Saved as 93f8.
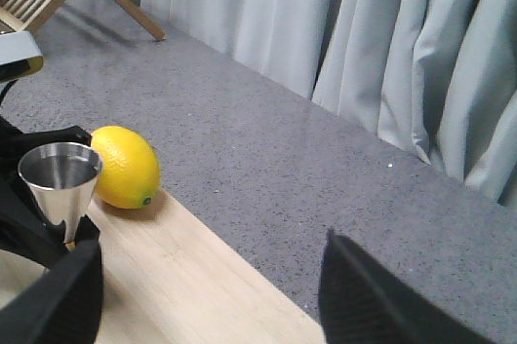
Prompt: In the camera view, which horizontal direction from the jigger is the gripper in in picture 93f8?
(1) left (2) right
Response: 2

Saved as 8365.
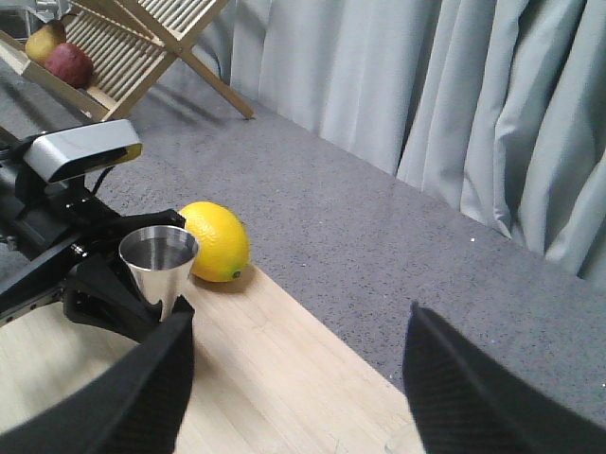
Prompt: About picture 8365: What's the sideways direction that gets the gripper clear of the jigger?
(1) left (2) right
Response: 2

